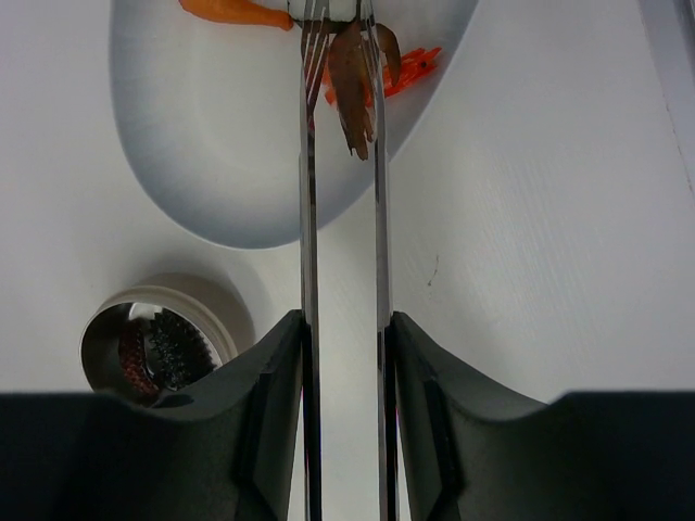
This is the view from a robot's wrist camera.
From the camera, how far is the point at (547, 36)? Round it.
About 25 cm

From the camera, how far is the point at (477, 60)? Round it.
About 26 cm

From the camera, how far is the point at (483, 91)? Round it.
About 27 cm

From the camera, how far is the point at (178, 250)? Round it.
About 32 cm

